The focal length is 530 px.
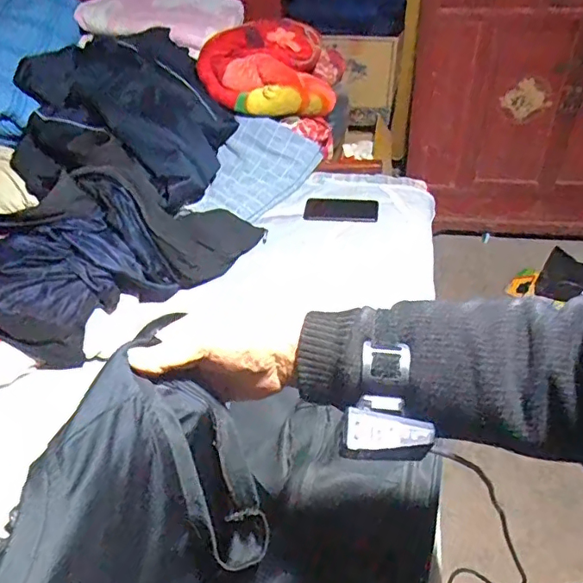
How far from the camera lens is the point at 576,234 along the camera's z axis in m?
2.064

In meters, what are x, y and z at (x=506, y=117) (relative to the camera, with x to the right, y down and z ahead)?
(0.710, -0.574, 1.729)

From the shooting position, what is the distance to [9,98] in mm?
1188

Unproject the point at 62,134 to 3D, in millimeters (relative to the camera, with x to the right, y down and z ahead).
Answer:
(-489, -335, 1142)

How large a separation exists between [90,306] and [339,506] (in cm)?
55.5

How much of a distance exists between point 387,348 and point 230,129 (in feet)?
3.334

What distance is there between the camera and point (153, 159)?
1.119m

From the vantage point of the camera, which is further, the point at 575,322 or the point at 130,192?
the point at 130,192

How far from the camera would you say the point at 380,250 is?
127.7cm

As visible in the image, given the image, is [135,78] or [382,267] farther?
[382,267]

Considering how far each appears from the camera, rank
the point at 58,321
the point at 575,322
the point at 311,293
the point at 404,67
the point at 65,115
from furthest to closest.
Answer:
the point at 404,67
the point at 311,293
the point at 65,115
the point at 58,321
the point at 575,322

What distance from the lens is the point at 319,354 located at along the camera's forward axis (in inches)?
16.39

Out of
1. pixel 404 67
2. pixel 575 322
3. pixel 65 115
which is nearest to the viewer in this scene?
pixel 575 322

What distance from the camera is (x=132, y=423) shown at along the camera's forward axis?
38.0 cm

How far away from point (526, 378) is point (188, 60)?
3.984 ft

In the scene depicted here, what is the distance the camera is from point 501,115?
173.2 centimetres

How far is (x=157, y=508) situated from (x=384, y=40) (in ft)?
5.178

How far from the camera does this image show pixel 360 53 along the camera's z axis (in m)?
1.607

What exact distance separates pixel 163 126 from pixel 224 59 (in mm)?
260

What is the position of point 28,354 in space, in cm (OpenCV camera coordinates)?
(-46.2, 11.0, 93.8)

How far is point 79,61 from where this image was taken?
51.23 inches

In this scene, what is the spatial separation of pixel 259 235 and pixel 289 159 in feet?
0.765

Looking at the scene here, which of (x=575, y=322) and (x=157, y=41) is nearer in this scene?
(x=575, y=322)
